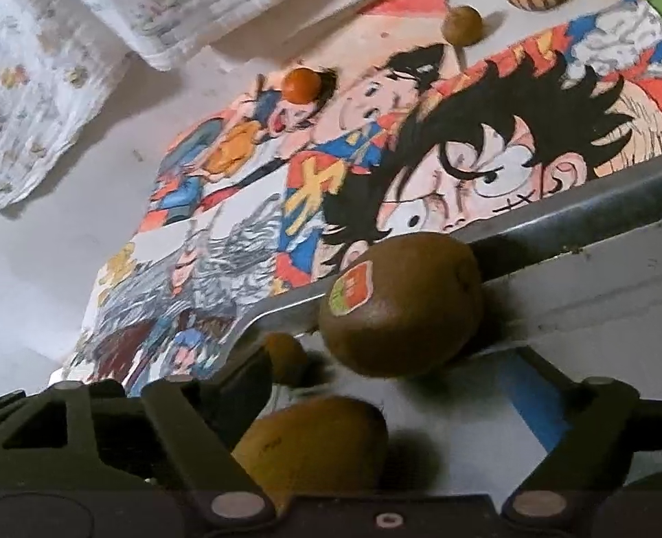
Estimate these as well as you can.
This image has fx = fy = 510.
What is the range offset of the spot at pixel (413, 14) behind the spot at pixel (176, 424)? Depth difference is 31.0 cm.
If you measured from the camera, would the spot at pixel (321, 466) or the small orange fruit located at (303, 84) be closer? The spot at pixel (321, 466) is nearer.
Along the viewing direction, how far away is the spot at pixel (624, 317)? It's roughly 15.3 cm from the lens.
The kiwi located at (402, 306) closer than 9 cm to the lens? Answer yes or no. No
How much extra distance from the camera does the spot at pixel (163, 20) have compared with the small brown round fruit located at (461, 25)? About 7.0 cm further away.
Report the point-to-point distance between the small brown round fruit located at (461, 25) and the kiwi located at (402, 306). Estimated: 22.9 cm.
